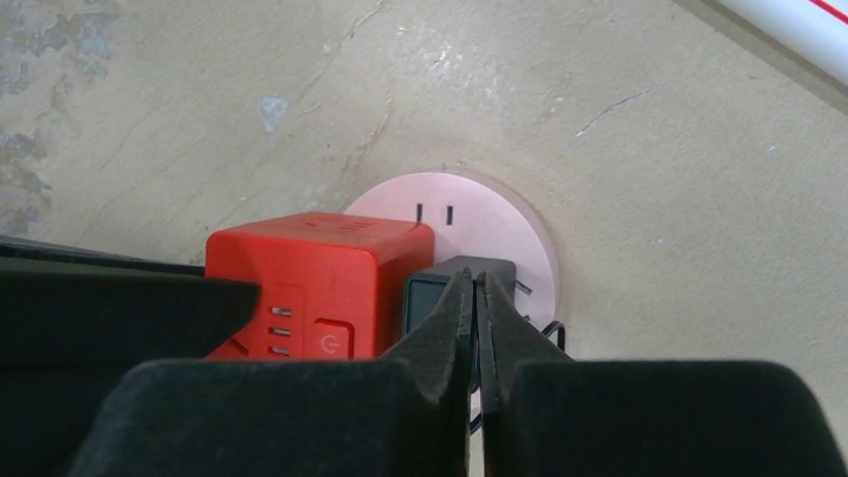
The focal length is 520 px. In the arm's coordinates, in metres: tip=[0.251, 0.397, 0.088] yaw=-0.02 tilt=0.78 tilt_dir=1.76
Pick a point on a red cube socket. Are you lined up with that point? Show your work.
Red cube socket: at (328, 260)
Going straight down, the gripper lands at: (507, 258)
Error right in the image ≈ -0.044 m
Error up in the image ≈ 0.008 m
Image right, in the arm's axes = (cos(yaw), sin(yaw)) = (cos(-0.02), sin(-0.02)) = (1.000, -0.020)
Image up, in the arm's axes = (-sin(yaw), cos(yaw)) = (0.020, 1.000)
Move = error right × image right + error up × image up = -0.044 × (1.000, -0.020) + 0.008 × (0.020, 1.000) = (-0.044, 0.009) m
Goal = tip + move = (0.251, 0.397) + (-0.044, 0.009) = (0.207, 0.406) m
Length of the move = √((-0.044)² + 0.009²) = 0.045 m
Lined up (within 0.02 m)? 0.045 ≥ 0.02, so no
